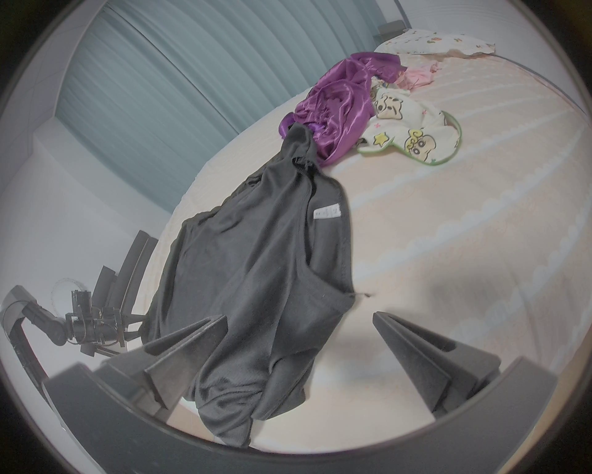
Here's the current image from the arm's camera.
please estimate depth for the spot at [261, 360]
Give it in cm.
Answer: Approximately 12.8 cm.
Estimate how far from the lens the spot at [432, 242] is. Give it in cm.
Answer: 10.8 cm or so.
Could you estimate how far the spot at [288, 304] is from the camera? Give it in cm.
Answer: Around 14.8 cm.
Estimate the distance between the camera and the spot at [342, 323]. Give it in cm.
Answer: Roughly 11.7 cm from the viewpoint.
